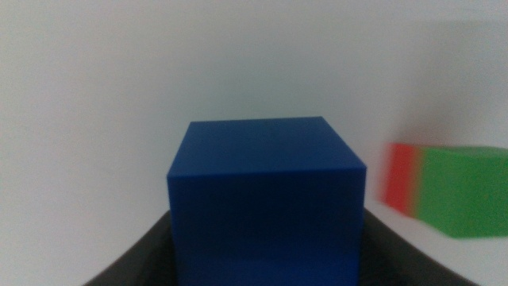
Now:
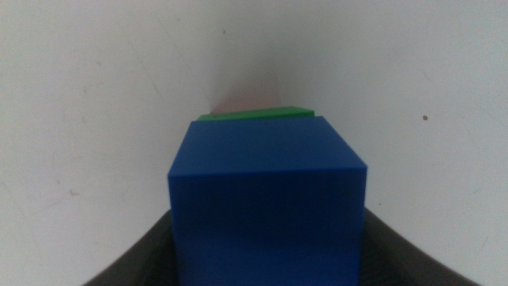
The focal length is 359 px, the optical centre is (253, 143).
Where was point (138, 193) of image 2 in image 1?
hidden
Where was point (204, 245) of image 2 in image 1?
moved
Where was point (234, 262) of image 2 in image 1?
moved
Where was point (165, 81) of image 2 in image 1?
[380, 116]
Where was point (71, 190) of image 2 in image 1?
hidden
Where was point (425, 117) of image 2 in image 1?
out of view
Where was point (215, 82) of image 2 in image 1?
[418, 120]
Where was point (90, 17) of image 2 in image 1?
[332, 63]
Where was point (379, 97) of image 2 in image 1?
out of view
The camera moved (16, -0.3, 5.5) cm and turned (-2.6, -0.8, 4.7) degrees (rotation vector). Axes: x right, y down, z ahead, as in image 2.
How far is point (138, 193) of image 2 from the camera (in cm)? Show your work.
Match in image 1: hidden, so can't triangulate
Depth by eye ≈ 24.2 cm
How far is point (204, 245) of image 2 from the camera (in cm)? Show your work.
Match in image 1: it moved, so can't triangulate
Depth by eye ≈ 10.3 cm
